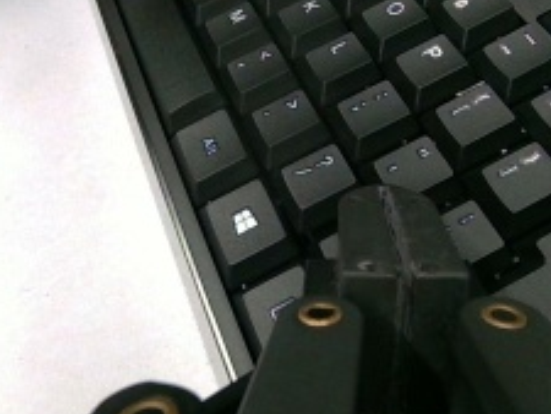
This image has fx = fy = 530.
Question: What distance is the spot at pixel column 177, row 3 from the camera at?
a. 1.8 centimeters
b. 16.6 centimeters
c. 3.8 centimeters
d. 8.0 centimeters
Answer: b

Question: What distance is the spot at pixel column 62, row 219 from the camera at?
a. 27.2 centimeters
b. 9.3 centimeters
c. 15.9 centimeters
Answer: c

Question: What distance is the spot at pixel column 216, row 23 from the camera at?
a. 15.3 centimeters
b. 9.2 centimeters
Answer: a

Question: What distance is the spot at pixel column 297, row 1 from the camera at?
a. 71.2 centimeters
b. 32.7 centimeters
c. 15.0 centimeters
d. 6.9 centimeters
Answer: c

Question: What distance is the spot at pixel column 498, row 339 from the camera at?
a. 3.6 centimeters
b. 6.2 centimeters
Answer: b

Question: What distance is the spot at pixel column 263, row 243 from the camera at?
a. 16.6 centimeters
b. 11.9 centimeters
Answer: b

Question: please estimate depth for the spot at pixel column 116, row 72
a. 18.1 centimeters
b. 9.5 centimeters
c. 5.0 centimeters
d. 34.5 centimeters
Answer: a

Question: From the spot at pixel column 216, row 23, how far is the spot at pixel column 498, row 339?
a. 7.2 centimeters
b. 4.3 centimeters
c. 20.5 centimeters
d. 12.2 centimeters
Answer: d

